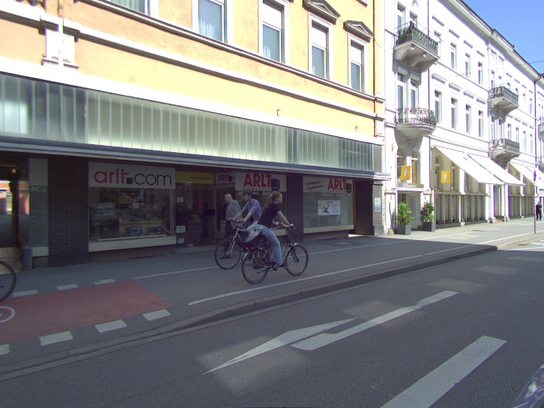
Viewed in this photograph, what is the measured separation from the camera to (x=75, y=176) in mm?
8285

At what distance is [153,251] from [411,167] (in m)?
12.6

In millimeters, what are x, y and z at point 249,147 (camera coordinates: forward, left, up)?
(12410, 828, 2016)

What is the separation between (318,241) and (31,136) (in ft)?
30.9

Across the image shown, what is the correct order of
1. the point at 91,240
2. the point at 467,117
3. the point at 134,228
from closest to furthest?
the point at 91,240 → the point at 134,228 → the point at 467,117

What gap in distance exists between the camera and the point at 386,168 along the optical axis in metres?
17.0

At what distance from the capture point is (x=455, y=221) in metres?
21.9

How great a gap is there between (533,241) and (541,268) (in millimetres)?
7881

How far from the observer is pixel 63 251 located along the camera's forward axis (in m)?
8.13

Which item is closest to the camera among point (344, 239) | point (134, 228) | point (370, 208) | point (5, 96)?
point (5, 96)

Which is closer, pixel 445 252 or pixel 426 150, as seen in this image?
pixel 445 252

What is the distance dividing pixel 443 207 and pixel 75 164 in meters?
20.4

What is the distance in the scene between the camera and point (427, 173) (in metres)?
19.5

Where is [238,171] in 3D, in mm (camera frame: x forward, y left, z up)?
(11303, 1095, 1031)

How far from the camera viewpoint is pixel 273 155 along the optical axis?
1312 cm

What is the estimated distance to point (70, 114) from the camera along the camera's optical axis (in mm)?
8195

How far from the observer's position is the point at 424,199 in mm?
19313

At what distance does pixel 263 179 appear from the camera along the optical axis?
39.2 feet

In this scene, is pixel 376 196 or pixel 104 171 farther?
pixel 376 196

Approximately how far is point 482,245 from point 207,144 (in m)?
10.4

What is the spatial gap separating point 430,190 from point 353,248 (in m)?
10.9

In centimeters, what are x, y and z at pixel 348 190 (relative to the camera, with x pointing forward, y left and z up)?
(1492, -343, 59)

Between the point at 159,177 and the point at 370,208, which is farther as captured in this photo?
the point at 370,208
